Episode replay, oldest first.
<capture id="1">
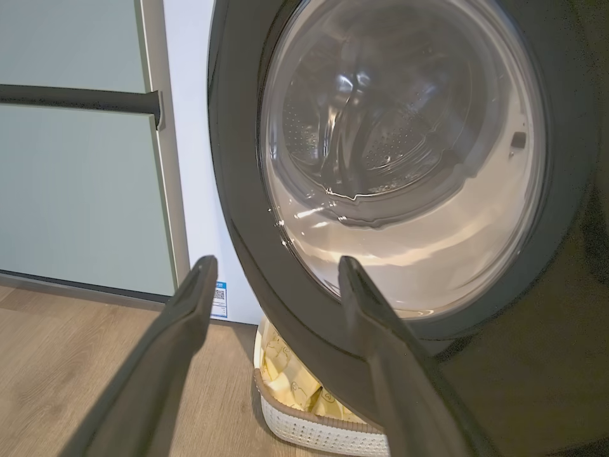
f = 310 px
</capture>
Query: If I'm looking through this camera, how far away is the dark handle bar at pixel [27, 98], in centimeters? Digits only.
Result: 42.8
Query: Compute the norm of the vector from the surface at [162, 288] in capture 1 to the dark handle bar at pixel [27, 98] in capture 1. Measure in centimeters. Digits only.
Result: 41.4
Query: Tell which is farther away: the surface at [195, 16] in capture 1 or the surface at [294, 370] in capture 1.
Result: surface at [294, 370] in capture 1
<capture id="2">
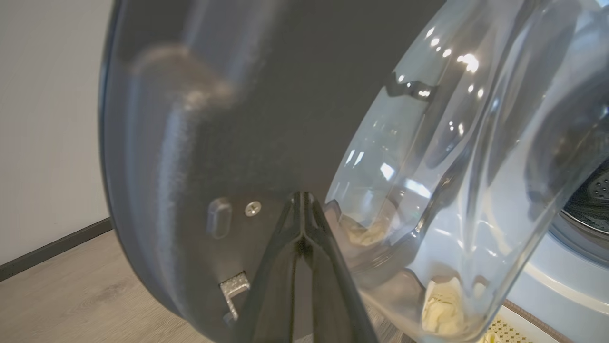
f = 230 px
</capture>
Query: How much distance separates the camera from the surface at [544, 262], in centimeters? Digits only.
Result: 38.3
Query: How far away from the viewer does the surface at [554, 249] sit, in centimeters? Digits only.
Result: 36.6
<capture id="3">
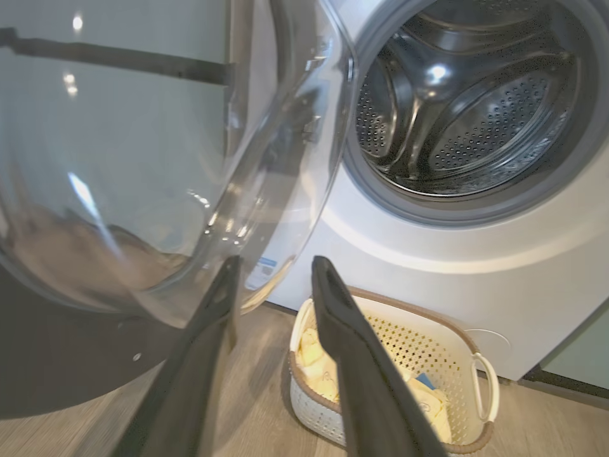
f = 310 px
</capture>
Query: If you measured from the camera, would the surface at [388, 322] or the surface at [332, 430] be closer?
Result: surface at [332, 430]
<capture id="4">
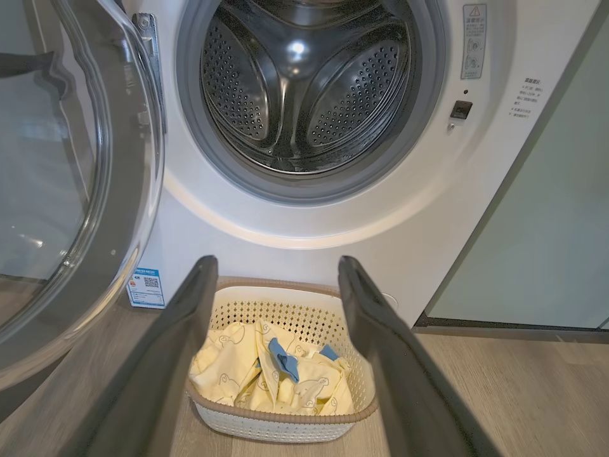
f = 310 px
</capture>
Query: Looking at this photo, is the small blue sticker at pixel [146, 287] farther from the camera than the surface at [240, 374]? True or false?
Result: true
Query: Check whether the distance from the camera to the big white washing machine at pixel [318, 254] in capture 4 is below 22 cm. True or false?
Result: false
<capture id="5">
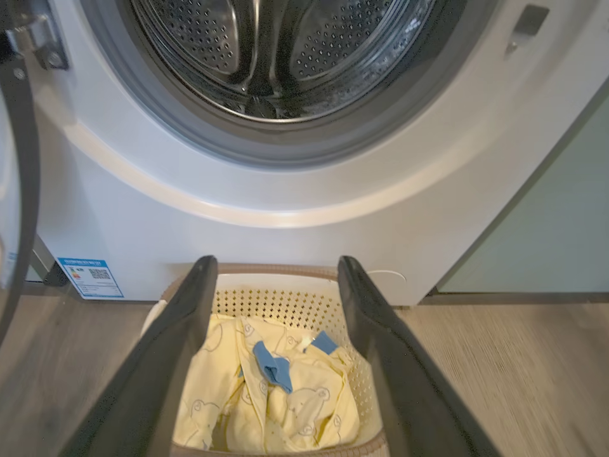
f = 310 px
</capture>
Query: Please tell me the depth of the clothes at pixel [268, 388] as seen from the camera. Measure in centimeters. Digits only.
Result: 40.0
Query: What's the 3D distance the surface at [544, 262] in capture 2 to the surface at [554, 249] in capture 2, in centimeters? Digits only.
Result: 3.2
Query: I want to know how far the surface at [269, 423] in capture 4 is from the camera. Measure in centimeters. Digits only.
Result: 40.3
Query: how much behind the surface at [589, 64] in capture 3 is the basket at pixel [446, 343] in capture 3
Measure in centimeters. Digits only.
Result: 21.4
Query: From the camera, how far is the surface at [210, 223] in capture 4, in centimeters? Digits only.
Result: 48.8
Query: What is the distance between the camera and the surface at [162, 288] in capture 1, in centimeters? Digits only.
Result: 64.6
